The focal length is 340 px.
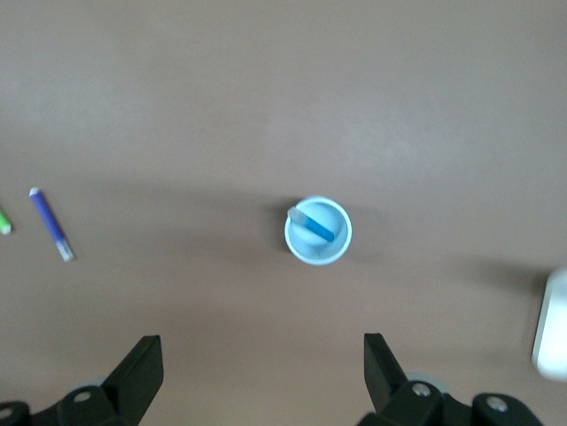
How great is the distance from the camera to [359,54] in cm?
51.6

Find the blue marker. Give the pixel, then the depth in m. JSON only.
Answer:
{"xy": [314, 224], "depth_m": 0.489}

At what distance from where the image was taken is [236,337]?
59.8cm

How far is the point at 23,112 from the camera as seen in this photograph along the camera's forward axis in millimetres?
576

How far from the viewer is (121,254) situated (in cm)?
59.5

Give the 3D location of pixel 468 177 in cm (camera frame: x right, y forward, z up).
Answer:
(28.2, 52.7, 5.8)

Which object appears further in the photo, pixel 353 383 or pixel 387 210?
pixel 353 383

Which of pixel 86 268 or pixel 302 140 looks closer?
pixel 302 140

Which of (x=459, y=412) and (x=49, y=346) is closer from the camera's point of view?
(x=459, y=412)

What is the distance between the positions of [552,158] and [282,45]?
1.456ft

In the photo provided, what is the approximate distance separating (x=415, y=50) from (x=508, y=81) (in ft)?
0.478

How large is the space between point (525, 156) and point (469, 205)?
10.7cm

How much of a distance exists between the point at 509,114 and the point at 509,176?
9.3cm

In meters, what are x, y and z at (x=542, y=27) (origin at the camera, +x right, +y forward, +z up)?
(0.369, 0.489, 0.268)

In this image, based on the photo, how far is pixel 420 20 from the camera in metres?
0.502

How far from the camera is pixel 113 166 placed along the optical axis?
1.885ft

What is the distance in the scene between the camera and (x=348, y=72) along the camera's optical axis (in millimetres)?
521

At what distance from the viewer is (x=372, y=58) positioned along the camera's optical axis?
515 millimetres
